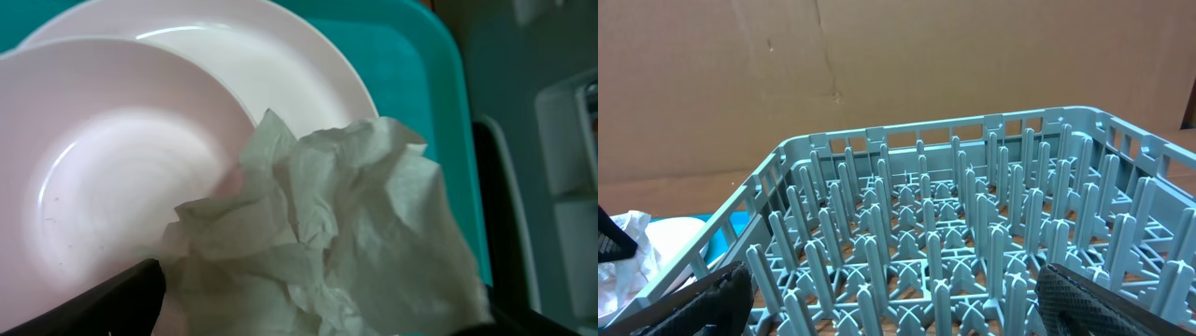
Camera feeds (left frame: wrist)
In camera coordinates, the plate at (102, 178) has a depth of 143 mm.
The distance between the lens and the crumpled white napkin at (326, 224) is 81 mm.
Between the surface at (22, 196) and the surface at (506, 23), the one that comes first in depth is the surface at (22, 196).
